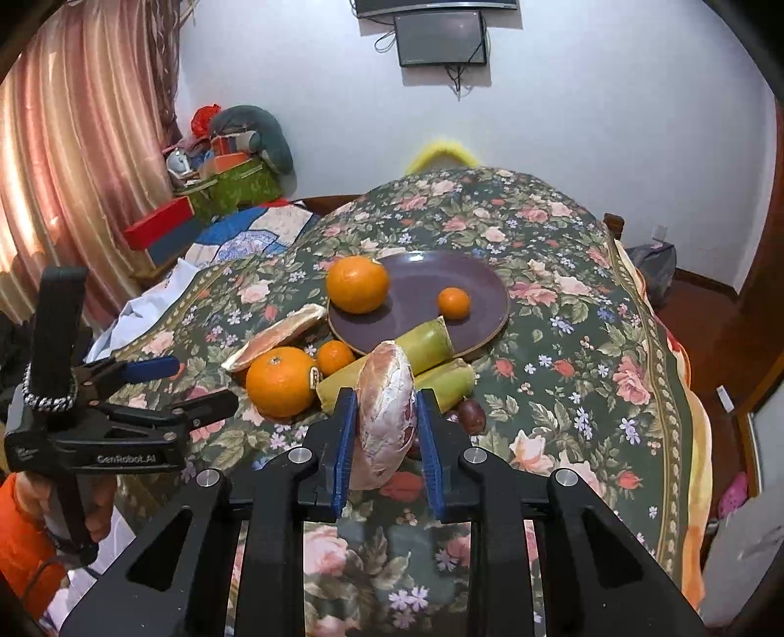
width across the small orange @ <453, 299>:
1.3 in
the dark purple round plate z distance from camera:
14.7 in
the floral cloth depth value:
9.0 in
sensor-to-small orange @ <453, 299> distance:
11.5 in
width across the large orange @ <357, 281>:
2.6 in
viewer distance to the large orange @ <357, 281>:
11.8 in
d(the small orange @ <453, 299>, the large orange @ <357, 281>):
3.8 in
